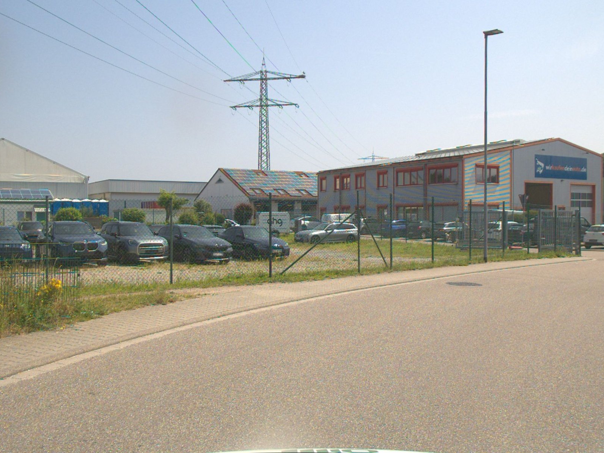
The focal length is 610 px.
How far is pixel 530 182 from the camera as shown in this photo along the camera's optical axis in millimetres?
70106

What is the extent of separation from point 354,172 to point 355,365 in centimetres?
5934

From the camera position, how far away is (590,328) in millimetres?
9240

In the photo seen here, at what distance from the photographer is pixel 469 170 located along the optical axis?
52.7 metres

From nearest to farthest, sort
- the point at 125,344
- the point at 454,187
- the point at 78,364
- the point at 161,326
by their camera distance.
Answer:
1. the point at 78,364
2. the point at 125,344
3. the point at 161,326
4. the point at 454,187

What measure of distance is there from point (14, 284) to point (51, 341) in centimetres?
154

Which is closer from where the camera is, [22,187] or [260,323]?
[260,323]

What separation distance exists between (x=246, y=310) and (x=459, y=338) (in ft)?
11.5

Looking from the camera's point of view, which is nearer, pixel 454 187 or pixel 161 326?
pixel 161 326

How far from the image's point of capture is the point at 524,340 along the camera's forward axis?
26.5ft

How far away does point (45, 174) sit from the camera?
257ft

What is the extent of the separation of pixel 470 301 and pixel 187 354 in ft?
21.9

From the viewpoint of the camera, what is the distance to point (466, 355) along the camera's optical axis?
709 centimetres

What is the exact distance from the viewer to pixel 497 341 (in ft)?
26.3

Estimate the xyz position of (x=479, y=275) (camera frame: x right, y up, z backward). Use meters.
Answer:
(4.86, -1.28, -16.74)

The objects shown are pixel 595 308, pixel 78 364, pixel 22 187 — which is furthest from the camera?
pixel 22 187

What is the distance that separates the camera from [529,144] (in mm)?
56655

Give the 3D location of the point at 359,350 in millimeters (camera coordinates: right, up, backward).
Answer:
(687, -1407, -7256)

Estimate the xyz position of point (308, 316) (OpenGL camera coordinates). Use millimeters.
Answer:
(101, -1345, -9594)

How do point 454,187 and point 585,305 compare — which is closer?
point 585,305

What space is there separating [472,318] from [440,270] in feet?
26.1

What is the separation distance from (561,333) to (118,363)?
6055 mm

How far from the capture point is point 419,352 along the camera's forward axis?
7184mm
